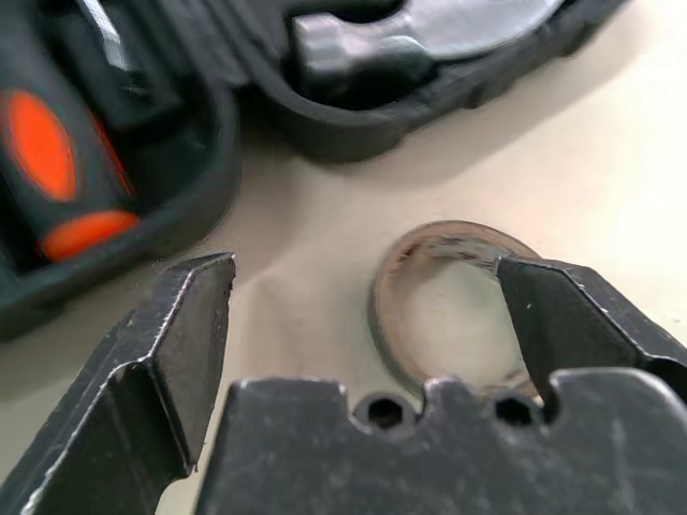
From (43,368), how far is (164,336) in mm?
71

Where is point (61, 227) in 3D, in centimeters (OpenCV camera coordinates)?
(-6.7, -0.6, 10.2)

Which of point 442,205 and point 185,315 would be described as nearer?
point 185,315

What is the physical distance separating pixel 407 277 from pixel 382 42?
0.07 m

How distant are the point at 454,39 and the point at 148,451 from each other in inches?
5.09

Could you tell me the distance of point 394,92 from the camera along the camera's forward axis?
12.7cm

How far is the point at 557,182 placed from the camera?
0.443 feet

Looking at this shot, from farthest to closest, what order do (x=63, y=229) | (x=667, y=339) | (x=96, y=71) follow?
(x=96, y=71) → (x=63, y=229) → (x=667, y=339)

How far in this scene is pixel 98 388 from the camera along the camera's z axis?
55 millimetres

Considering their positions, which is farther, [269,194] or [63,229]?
[269,194]

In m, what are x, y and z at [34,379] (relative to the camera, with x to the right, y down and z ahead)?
(-0.078, 0.032, 0.107)

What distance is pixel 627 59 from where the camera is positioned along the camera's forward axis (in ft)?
0.51

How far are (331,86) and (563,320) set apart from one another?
8.8cm

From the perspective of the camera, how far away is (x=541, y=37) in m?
0.13

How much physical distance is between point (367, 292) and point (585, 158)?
0.09 metres

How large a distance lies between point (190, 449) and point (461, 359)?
0.238 feet

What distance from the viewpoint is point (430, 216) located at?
0.13 m

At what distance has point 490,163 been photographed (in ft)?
0.44

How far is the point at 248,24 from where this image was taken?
12.5 centimetres

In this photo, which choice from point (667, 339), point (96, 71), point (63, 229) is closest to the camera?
point (667, 339)

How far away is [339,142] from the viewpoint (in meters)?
0.12

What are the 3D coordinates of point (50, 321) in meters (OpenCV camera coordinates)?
(-0.078, 0.018, 0.113)

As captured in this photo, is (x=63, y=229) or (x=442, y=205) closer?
(x=63, y=229)
